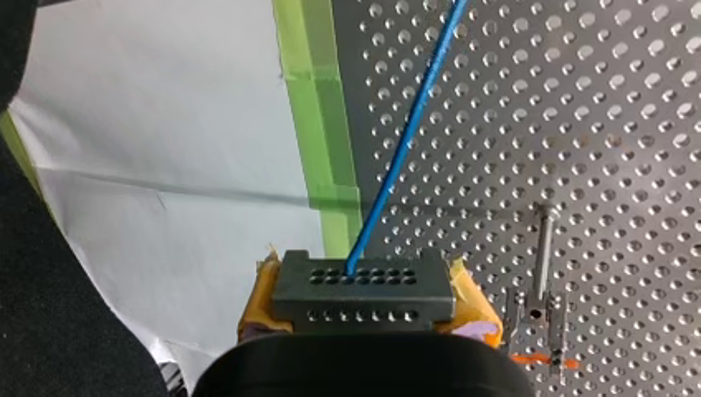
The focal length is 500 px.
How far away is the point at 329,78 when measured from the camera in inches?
15.62

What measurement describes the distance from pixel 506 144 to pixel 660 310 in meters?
0.17

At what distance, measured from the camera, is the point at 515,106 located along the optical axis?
352 mm

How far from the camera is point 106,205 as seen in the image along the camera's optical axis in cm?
57.7

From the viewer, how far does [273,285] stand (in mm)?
125

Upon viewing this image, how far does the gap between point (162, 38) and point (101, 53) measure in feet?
0.26

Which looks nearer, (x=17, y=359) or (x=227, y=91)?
(x=227, y=91)

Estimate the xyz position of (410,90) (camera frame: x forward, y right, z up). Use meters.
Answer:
(0.376, 0.044, 0.092)

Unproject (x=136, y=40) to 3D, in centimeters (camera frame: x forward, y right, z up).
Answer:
(45.4, -19.6, 15.6)

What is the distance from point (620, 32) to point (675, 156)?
0.295ft

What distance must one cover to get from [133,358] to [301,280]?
2.161ft

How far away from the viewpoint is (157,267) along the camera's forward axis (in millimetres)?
594

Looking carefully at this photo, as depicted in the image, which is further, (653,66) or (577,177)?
(577,177)

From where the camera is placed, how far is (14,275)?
1.911ft

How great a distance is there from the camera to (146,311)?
2.133ft

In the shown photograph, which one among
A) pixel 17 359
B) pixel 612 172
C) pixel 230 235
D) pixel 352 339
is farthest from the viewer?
pixel 17 359

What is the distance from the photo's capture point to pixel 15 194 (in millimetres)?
614

